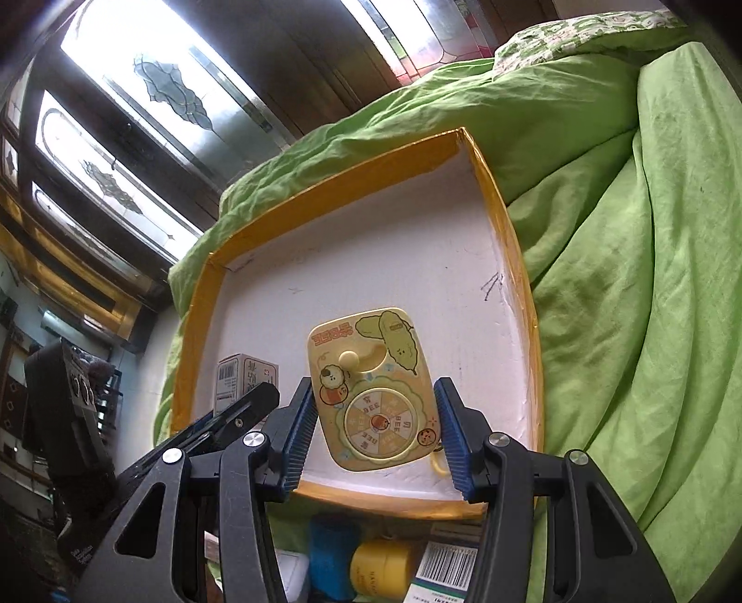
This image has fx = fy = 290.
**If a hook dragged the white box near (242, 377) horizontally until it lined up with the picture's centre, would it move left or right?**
Right

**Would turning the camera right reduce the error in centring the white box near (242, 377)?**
No

